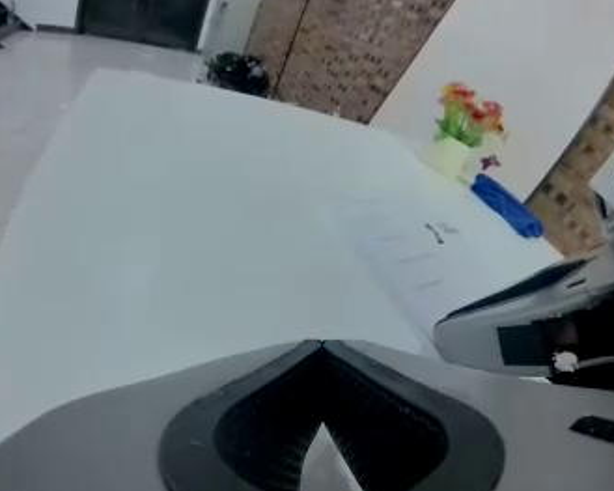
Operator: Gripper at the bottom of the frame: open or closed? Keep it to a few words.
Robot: Closed, tips together
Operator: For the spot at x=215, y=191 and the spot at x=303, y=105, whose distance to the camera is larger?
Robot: spot at x=303, y=105
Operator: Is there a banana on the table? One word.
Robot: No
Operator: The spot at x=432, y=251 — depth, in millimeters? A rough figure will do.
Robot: 278
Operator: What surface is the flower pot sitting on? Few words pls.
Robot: A white tabletop
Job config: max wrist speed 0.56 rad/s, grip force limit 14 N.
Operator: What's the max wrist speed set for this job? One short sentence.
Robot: The max wrist speed is 0.56 rad/s.
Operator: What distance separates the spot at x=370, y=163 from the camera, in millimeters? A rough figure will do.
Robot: 410
